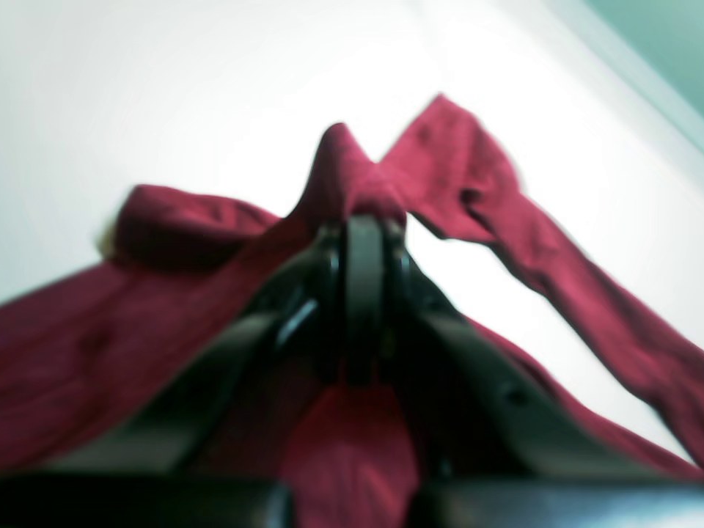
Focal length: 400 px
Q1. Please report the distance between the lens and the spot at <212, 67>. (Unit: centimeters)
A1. approximately 22.8 centimeters

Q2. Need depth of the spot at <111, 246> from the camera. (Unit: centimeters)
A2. approximately 17.4 centimeters

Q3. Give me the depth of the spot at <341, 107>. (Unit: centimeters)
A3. approximately 25.4 centimeters

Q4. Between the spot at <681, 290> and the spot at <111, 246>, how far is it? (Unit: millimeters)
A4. approximately 411 millimeters

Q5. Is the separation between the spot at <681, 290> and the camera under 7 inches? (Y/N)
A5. N

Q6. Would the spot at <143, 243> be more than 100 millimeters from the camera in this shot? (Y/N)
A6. Y

